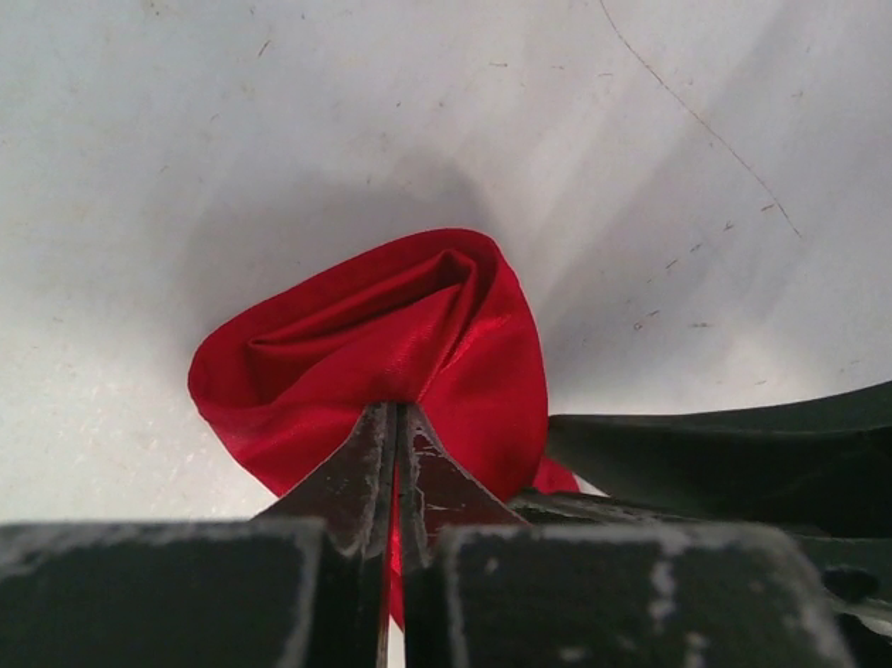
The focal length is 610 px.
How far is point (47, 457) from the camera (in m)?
0.143
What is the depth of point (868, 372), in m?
0.301
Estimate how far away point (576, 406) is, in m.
0.217
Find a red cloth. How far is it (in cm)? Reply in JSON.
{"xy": [404, 326], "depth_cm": 14.4}
